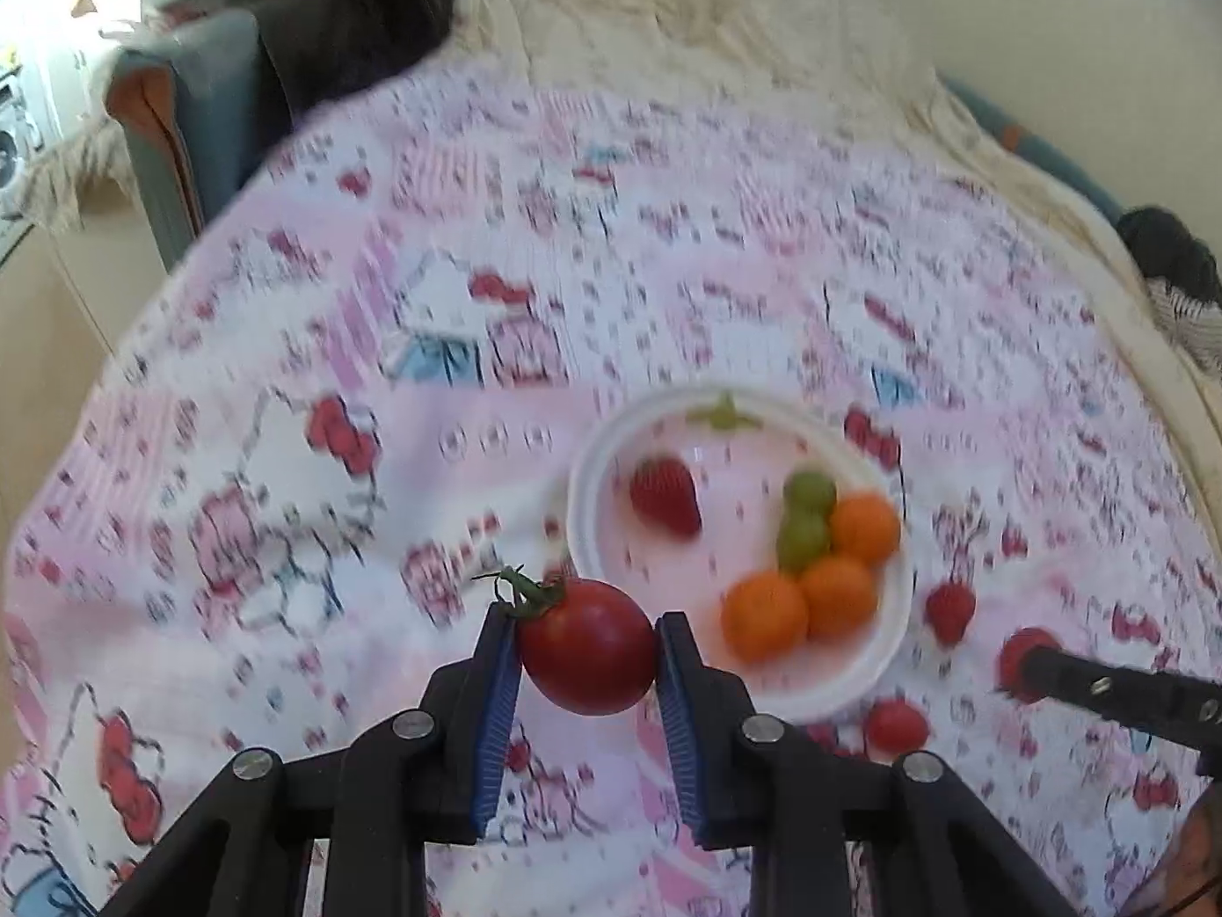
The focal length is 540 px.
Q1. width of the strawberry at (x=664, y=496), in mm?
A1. Around 33 mm.

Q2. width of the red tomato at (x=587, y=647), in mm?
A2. Around 28 mm.

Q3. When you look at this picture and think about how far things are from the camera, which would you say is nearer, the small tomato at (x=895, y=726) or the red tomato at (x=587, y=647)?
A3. The red tomato.

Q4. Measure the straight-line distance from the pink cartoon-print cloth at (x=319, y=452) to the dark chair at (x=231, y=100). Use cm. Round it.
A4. Around 36 cm.

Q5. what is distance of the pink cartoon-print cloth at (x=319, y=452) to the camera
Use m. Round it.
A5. Around 0.24 m.

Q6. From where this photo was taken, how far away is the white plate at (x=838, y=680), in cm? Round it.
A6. Around 23 cm.

